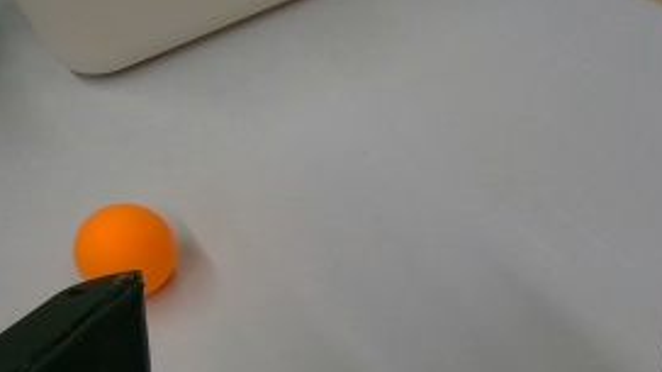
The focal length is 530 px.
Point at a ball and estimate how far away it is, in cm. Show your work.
Pixel: (127, 246)
Edge pixels: (74, 250), (176, 250)
Apparent span = 176 - 74 = 102 px
True span ~ 3.9 cm
Distance = focal length * true span / apparent span = 530 * 3.9 / 102 = 20.3 cm
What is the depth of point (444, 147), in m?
0.277
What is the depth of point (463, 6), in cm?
35.9
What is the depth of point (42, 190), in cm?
27.3
